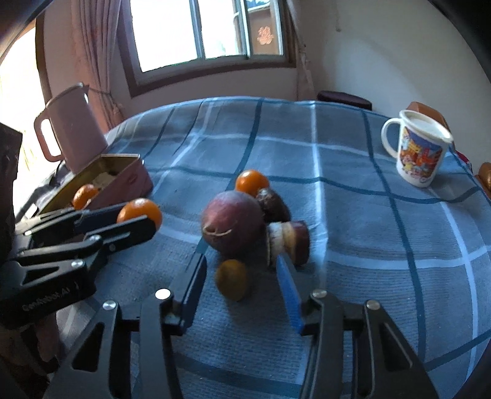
(1) For someone standing in front of the camera and facing it, is the dark stool at (326,96) to their right or left?
Solution: Left
(2) Compared with the right side of the image, does the left side show less or more of the dark stool at (326,96)?
Solution: Less
(3) Ranking the objects by how close they appear to the image's bottom edge, closest first, does the small yellow fruit at (230,276) rank above the orange at (138,207)?
Solution: Yes
(4) Which piece, left or right, would the orange at (138,207) land in if the picture were sliced top to bottom at a point between the small yellow fruit at (230,276) and the orange at (138,207)?
Solution: Left
(5) If the orange at (138,207) were stacked directly on top of the small yellow fruit at (230,276), which way would the orange at (138,207) have to shift sideways in the image: left or right?
Solution: Right
